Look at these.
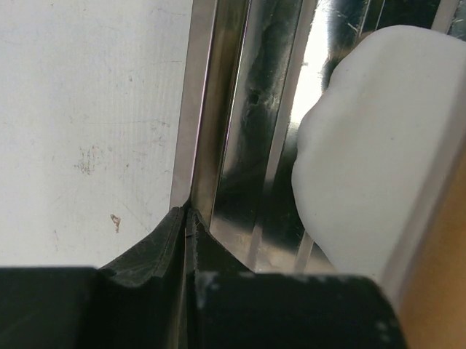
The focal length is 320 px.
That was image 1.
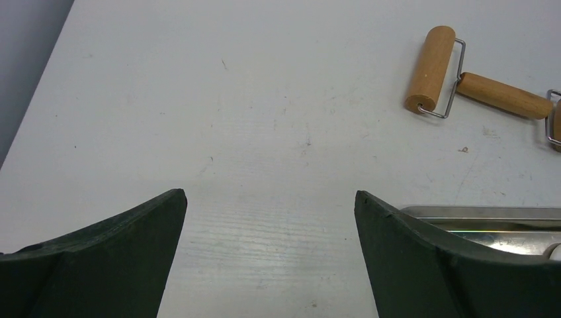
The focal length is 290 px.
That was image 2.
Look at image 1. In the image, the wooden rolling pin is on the right.
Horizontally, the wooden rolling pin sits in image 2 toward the right.
